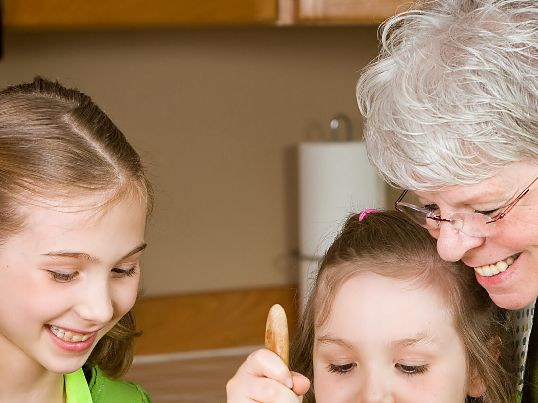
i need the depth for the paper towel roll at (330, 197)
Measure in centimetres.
Depth: 340.7 centimetres.

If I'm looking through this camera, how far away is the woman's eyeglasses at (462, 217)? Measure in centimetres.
186.5 centimetres, roughly.

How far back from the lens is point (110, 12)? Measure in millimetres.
Looks like 2952 millimetres.

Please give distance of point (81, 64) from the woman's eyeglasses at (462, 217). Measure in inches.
Estimated: 61.6 inches.

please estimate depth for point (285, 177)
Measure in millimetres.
Approximately 3581 millimetres.

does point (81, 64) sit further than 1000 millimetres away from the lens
yep

